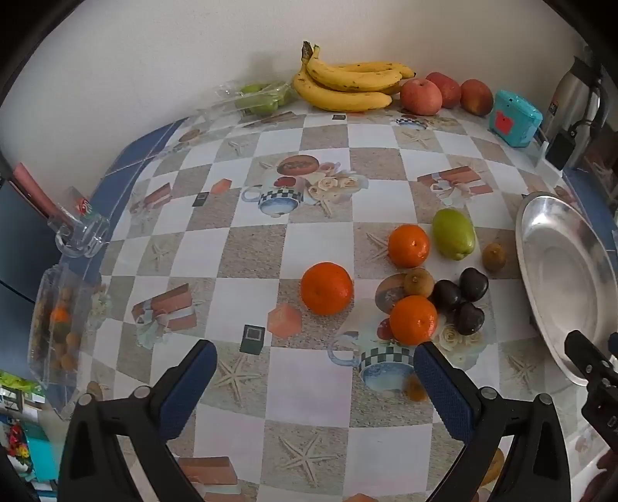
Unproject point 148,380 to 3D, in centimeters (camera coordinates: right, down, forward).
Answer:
(-17.3, 11.4, 18.5)

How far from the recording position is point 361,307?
193mm

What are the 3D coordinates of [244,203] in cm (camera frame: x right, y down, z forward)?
(-8.1, -8.1, 26.4)

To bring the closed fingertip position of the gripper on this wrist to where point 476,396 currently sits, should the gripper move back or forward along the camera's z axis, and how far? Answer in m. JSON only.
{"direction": "back", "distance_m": 0.070}

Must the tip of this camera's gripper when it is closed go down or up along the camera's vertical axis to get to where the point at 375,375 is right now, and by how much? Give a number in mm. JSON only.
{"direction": "down", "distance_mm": 45}

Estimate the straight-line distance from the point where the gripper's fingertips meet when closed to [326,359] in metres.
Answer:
0.059

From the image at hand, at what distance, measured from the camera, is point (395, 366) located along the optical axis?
168mm

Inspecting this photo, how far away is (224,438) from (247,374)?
6.5 centimetres

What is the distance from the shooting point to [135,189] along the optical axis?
32.5 cm

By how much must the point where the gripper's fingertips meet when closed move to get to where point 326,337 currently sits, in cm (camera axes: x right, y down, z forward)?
(1.1, 1.8, 5.5)

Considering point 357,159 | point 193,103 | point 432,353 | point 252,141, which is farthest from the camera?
point 193,103

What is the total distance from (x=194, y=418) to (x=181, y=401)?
142mm

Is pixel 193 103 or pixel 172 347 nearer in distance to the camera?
pixel 172 347

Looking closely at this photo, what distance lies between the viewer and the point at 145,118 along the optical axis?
43.0 centimetres

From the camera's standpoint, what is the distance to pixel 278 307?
0.203m

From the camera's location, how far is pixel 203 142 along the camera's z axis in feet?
1.132

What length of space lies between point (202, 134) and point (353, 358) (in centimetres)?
46.0

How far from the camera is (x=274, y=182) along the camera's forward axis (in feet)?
0.888

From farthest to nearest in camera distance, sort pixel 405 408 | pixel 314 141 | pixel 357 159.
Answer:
pixel 314 141 → pixel 357 159 → pixel 405 408

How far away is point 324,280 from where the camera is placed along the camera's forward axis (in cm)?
17.1

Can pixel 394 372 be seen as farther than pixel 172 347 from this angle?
No

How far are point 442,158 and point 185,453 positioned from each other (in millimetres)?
446

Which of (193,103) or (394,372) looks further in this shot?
(193,103)

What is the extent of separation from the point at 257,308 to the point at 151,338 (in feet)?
0.431

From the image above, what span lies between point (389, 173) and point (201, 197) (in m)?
0.244

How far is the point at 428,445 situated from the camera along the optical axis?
13.3 cm

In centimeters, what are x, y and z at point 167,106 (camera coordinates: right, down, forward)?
(-37.8, -42.9, 41.5)
